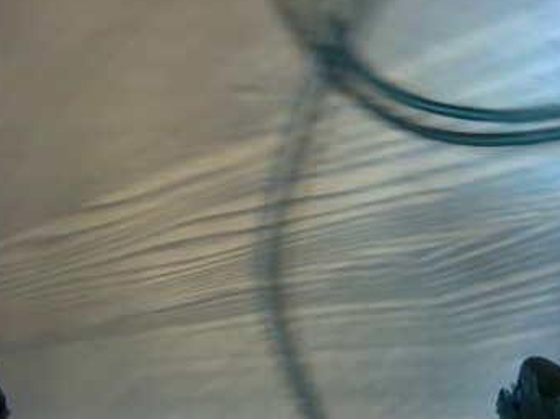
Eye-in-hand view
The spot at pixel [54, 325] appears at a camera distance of 13.8 inches.
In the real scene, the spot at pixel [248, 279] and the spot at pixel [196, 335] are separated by 2.0 inches, point to point.
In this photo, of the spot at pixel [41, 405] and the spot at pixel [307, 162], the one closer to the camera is the spot at pixel [307, 162].
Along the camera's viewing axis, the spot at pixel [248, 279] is 10.3 inches out.
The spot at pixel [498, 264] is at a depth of 7.9 inches.
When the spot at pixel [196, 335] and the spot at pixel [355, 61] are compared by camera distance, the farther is the spot at pixel [196, 335].
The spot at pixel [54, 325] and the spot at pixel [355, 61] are 10.4 inches apart.
